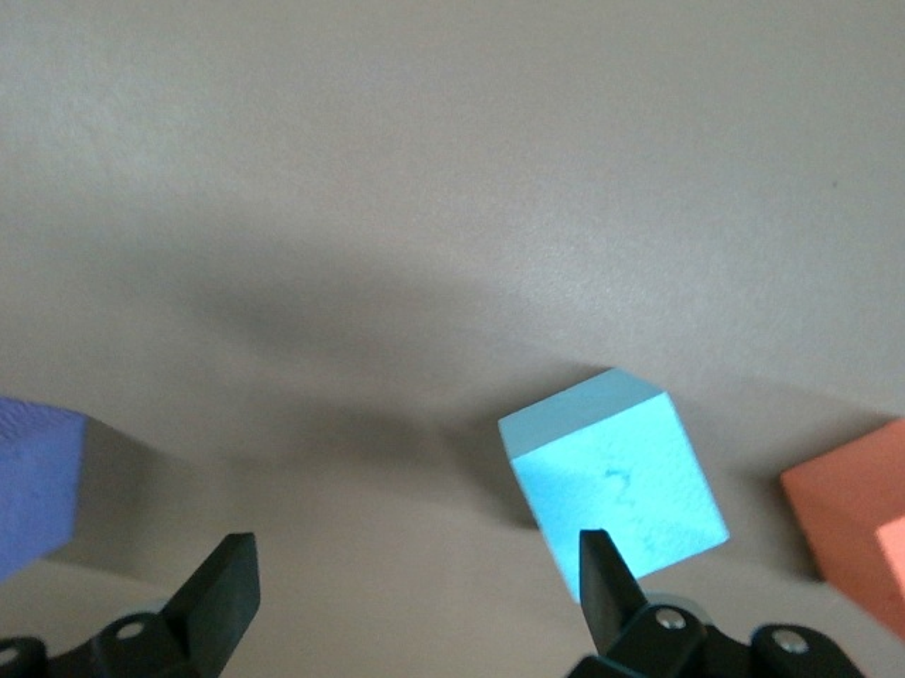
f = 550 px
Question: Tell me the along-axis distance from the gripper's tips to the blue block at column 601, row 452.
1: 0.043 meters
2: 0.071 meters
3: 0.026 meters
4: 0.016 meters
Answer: 3: 0.026 meters

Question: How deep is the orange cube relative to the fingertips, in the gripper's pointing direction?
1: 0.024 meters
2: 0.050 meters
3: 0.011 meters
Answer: 2: 0.050 meters

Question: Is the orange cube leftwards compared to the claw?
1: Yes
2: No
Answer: 2: No

